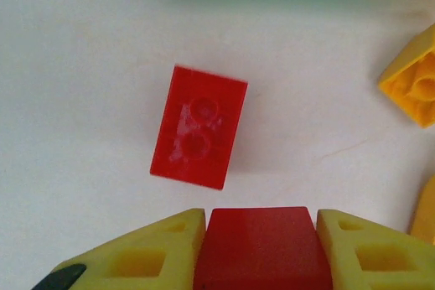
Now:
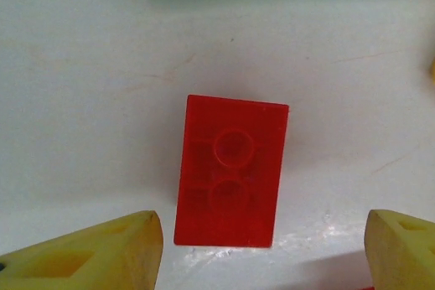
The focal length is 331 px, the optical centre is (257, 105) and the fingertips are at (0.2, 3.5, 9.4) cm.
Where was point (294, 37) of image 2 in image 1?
[269, 40]
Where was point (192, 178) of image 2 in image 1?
[169, 126]
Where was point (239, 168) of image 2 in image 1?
[205, 126]
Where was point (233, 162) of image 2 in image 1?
[202, 120]
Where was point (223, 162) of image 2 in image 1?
[194, 119]
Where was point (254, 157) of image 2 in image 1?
[217, 118]
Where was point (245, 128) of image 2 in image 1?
[213, 95]
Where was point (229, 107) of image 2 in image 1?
[202, 78]
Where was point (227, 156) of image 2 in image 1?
[198, 115]
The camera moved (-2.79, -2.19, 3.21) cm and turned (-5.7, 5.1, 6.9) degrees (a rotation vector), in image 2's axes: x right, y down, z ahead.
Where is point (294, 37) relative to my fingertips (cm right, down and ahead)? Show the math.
In image 1: (269, 40)
Lens distortion: small
Without the rotation = (269, 40) rotated by (5.7, -5.1, -6.9) degrees = (229, 6)
Disparity in x = 229 - 294 = -65 px
Pixels from centre = 229 - 257 = -28 px
Depth = (focal length · move right - pixels from centre · move ahead) / disparity = (331 · (-2.79) - (-28) · 3.21) / (-65) = (-923.49 - (-89.88)) / (-65) = -833.61 / (-65) = 12.8 cm
Right of the camera = (x - centre x) · depth / focal length = (294 - 257) · 12.8 / 331 = 1.4 cm
Down from the camera = (y - centre y) · depth / focal length = (37 - 105) · 12.8 / 331 = -2.6 cm
Offset = (right, down, depth) - fingertips = (1.4, -2.6, 12.8) - (0.2, 3.5, 9.4) = (1.2, -6.1, 3.4) cm
Between the fingers? no
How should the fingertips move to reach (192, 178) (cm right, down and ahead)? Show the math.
In image 1: (169, 126)
Lens distortion: small
Without the rotation = (169, 126) rotated by (5.7, -5.1, -6.9) degrees = (138, 106)
Disparity in y = 106 - 178 = -72 px
Pixels from centre = 106 - 105 = 1 px
Depth = (focal length · move down - pixels from centre · move ahead) / disparity = (331 · (-2.19) - 1 · 3.21) / (-72) = (-724.89 - 3.21) / (-72) = -728.1 / (-72) = 10.1 cm
Right of the camera = (x - centre x) · depth / focal length = (192 - 257) · 10.1 / 331 = -2.0 cm
Down from the camera = (y - centre y) · depth / focal length = (178 - 105) · 10.1 / 331 = 2.2 cm
Offset = (right, down, depth) - fingertips = (-2.0, 2.2, 10.1) - (0.2, 3.5, 9.4) = (-2.2, -1.3, 0.7) cm
Between the fingers? maybe
